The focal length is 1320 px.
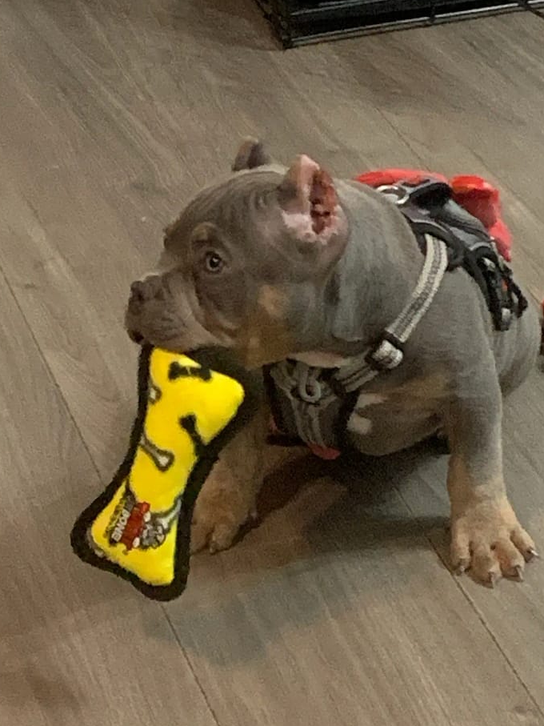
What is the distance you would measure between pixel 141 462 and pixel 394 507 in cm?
37

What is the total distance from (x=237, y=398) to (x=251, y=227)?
186 mm

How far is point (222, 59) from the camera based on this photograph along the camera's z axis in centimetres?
252

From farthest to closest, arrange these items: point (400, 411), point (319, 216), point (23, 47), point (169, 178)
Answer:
1. point (23, 47)
2. point (169, 178)
3. point (400, 411)
4. point (319, 216)

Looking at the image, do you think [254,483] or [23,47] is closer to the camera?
[254,483]

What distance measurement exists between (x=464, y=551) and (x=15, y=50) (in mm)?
1537

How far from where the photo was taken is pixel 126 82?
2462 mm

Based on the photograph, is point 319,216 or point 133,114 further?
point 133,114

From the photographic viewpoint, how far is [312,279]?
1.24 metres

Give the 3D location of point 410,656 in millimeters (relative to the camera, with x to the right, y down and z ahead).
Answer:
(148, 313, 1401)

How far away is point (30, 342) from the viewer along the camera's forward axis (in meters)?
1.84

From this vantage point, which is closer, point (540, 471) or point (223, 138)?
point (540, 471)

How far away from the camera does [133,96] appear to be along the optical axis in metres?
2.42

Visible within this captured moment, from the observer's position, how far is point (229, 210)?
122cm

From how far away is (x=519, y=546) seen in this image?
1.49 m

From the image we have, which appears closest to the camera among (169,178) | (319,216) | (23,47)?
(319,216)

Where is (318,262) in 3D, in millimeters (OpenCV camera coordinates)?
(43, -93, 1225)

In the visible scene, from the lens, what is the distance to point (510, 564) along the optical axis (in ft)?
4.85

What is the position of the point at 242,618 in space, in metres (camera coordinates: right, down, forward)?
(-0.03, 0.28, 1.45)

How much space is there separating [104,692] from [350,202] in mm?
568

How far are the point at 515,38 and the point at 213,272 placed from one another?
1509mm

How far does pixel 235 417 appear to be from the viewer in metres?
1.31

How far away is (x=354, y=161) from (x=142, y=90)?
0.47m
